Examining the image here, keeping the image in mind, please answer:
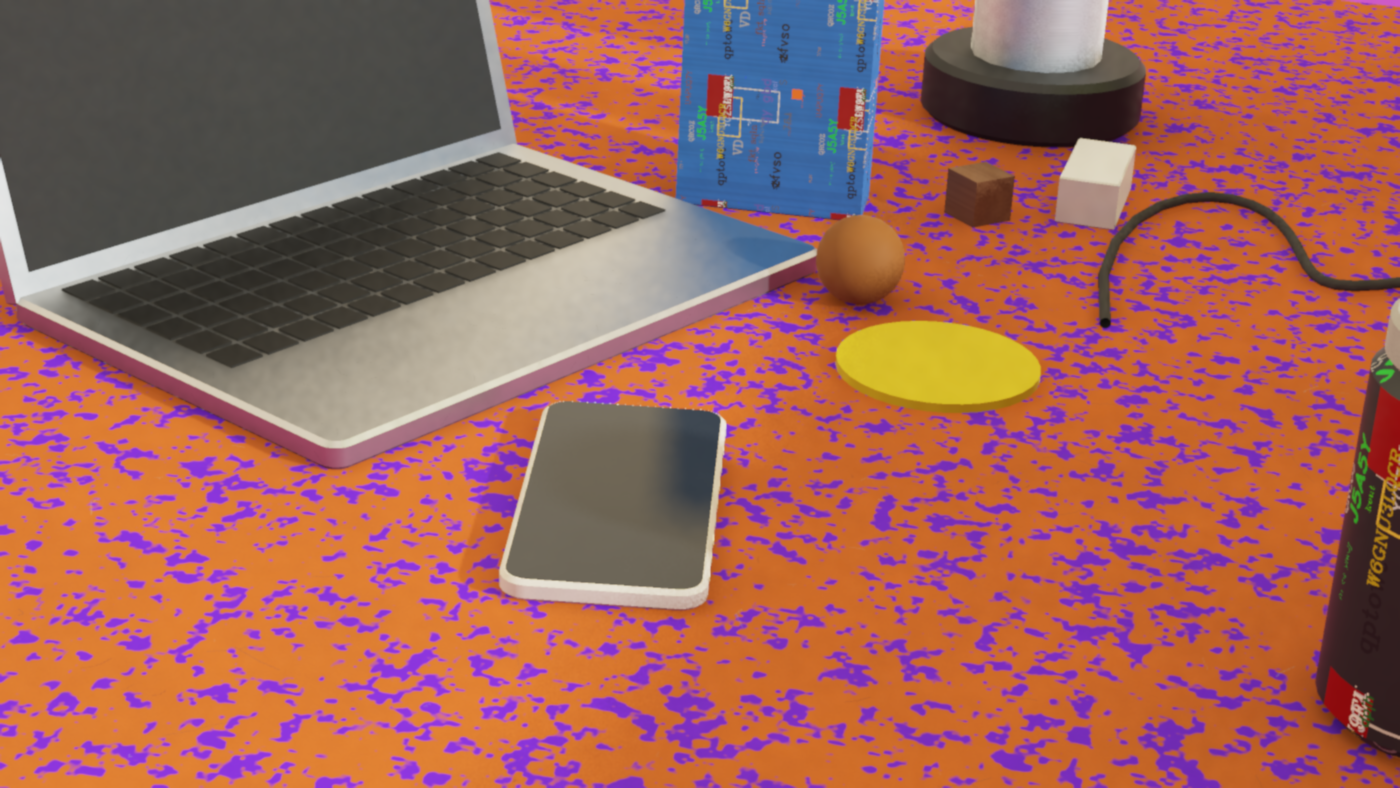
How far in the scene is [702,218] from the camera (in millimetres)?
1151

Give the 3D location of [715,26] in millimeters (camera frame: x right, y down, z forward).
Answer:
(7, -175, 1161)

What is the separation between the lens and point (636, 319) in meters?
1.036

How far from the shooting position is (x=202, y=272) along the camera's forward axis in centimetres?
106.1

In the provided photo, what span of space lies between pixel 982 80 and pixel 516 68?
10.69 inches

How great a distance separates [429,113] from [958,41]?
0.328 meters

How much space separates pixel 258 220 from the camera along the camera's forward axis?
1.118 meters

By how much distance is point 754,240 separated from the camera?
1.128 metres

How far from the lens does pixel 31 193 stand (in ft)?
3.375

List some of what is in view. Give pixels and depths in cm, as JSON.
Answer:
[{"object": "laptop", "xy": [328, 217], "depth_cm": 112.6}, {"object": "ball", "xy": [860, 259], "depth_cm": 107.0}]

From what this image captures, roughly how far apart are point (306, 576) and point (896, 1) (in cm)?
82.3

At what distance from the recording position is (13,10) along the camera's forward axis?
1.020 meters

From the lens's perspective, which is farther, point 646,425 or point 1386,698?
point 646,425

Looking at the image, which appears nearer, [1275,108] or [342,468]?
[342,468]

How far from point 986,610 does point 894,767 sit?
108 millimetres

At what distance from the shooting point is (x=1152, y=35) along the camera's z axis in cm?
151.5

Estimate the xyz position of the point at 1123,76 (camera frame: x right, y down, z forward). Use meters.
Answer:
(0.228, -0.171, 1.312)

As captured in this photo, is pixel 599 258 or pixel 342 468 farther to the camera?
pixel 599 258
